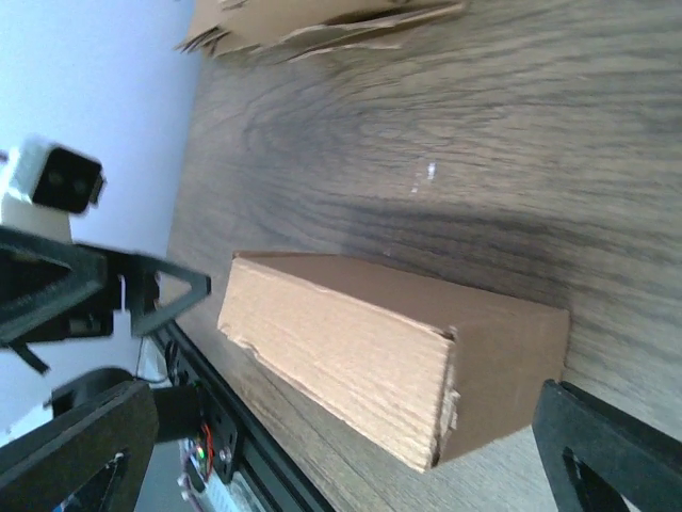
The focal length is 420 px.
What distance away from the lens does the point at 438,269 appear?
26.1 centimetres

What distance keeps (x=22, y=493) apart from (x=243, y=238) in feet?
1.388

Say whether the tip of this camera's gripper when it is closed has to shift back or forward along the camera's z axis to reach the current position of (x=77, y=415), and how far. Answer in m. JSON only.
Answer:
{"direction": "back", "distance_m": 0.022}

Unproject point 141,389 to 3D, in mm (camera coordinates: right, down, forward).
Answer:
(-43, 29, 89)

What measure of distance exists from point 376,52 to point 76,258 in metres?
0.256

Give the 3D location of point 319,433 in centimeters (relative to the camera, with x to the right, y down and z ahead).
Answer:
(-1.6, 14.5, 33.8)

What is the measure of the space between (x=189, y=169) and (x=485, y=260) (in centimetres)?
52.3

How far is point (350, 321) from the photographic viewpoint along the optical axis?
0.592 feet

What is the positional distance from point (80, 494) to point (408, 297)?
0.464ft

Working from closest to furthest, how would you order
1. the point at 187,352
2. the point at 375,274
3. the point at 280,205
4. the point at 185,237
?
the point at 375,274
the point at 280,205
the point at 187,352
the point at 185,237

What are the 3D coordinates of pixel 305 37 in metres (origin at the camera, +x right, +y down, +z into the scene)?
(-0.024, -0.157, 0.298)

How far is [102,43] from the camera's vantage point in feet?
1.998

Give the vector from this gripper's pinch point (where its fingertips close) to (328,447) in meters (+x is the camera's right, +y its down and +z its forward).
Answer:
(-0.010, 0.117, 0.232)

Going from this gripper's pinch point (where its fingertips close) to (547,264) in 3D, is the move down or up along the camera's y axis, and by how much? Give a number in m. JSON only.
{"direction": "up", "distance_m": 0.030}

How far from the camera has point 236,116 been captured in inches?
20.34

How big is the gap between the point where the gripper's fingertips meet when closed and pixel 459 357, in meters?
0.062

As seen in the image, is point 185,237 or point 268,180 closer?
point 268,180

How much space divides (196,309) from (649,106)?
0.521m

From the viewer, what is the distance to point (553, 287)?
0.206 m

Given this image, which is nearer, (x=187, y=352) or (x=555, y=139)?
(x=555, y=139)

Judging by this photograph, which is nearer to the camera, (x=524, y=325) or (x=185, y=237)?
(x=524, y=325)

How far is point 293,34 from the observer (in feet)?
0.970

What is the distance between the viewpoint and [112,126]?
64.2cm

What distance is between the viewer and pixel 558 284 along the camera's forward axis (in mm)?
204

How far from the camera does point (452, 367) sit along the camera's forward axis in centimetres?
14.2

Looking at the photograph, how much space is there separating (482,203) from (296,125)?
228 mm

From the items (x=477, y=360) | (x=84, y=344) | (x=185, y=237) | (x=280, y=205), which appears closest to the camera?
(x=477, y=360)
